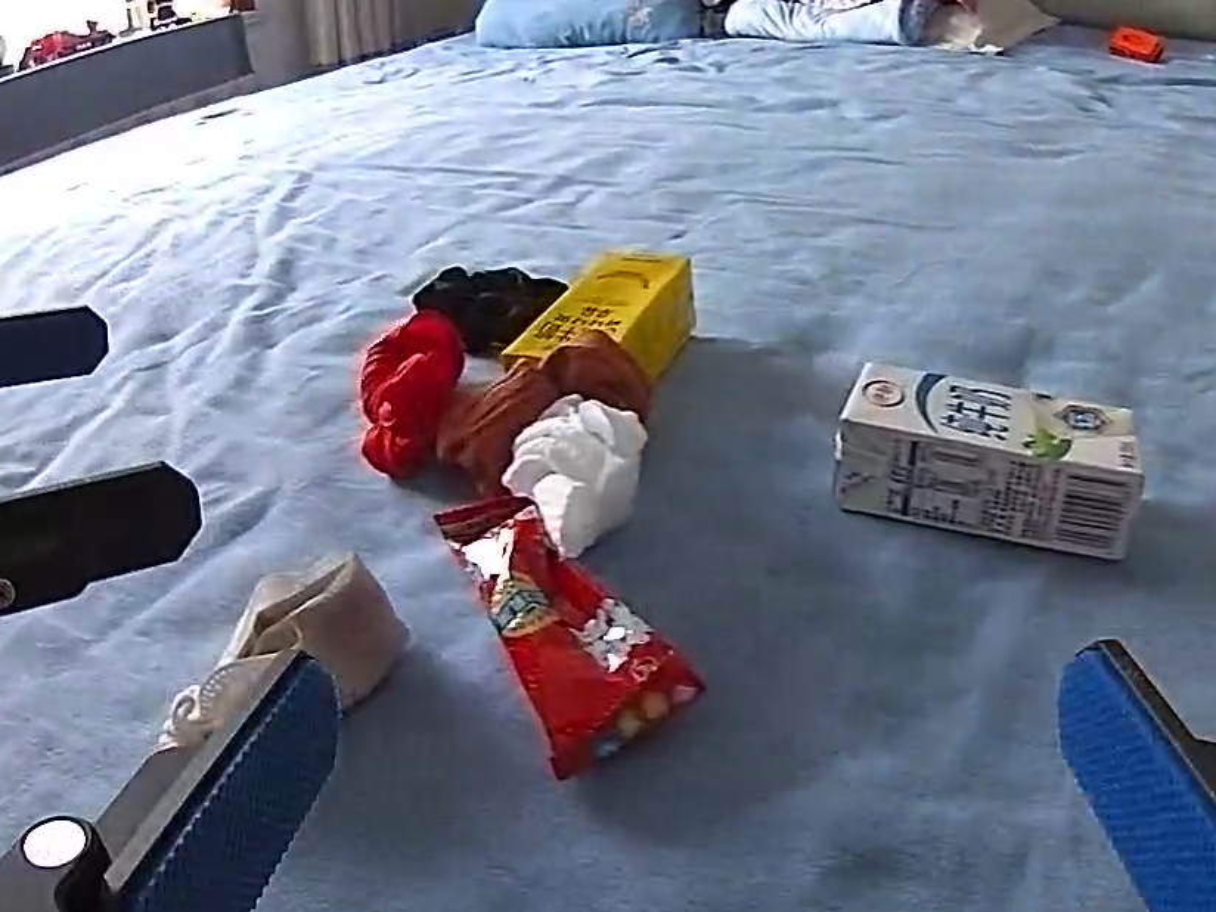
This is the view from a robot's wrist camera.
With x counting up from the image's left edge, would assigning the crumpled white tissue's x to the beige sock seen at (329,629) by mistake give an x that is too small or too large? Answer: too large
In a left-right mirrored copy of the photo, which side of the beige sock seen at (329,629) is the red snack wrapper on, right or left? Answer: left
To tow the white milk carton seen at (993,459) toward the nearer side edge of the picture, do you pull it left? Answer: no
